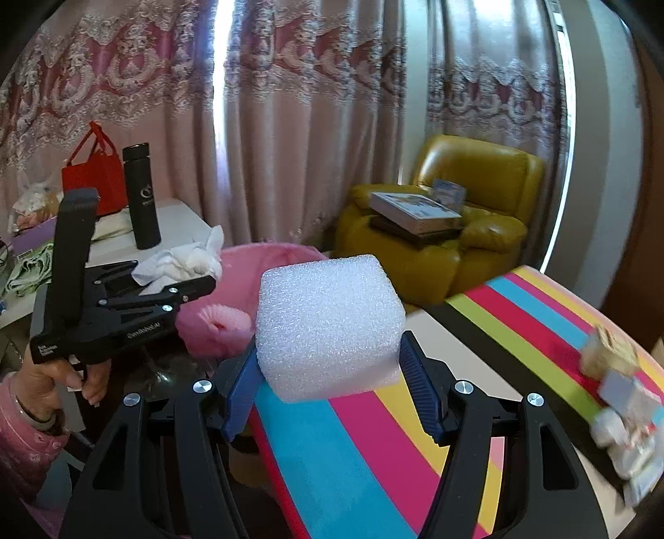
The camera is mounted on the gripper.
From where the camera is, is the spot at pixel (168, 122) the more distant one compared to the spot at pixel (460, 364)? yes
what is distance between the spot at pixel (460, 364) and the spot at pixel (267, 335)
(Unit: m) No need to be exact. Leave out the unit. 0.23
How much distance separates the camera from the spot at pixel (316, 197)? (Unit: m) No need to be exact. Leave out the unit. 1.36
Distance of the spot at pixel (264, 291) from the lens? (Unit: m) No need to be exact. Leave out the unit. 0.12
How far away from the viewer does the spot at pixel (267, 335) sit? (Unit: m) No need to be exact. Leave out the unit. 0.11
